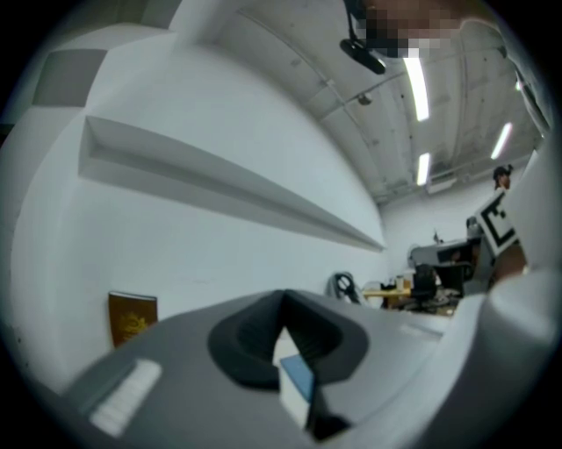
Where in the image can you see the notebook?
(299, 379)

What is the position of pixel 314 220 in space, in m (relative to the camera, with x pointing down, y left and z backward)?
(-0.031, -0.264, -1.027)

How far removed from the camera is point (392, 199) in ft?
12.344

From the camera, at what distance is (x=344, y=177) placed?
1.513 metres

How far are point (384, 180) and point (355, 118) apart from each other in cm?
201.9

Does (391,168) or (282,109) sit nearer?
(282,109)

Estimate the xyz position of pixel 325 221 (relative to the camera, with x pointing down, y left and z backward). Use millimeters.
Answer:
(-26, -373, -1092)

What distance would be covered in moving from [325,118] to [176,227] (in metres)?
2.116

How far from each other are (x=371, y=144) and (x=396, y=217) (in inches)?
114.14

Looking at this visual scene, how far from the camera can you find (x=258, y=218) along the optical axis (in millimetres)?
662

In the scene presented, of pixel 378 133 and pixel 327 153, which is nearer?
pixel 327 153

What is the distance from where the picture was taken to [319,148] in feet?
3.822

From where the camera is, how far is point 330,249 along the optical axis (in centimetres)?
110.0

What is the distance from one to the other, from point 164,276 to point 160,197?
27.9cm

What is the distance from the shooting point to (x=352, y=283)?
79.0 centimetres

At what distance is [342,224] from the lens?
116.2cm

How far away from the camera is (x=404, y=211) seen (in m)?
3.455
